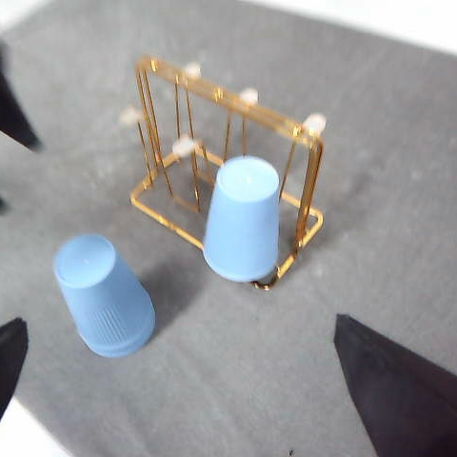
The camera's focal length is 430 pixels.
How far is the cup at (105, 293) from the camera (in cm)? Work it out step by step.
True size ≈ 6.8 cm
Edges: (70, 309), (137, 280)
Apparent size = sqrt((137 - 70)^2 + (309 - 280)^2) = 73 px
Distance from the camera = focal length * true size / apparent size = 430 * 6.8 / 73 = 40.1 cm
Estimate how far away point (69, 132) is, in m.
0.683
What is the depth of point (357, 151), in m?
0.589
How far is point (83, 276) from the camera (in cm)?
38.2
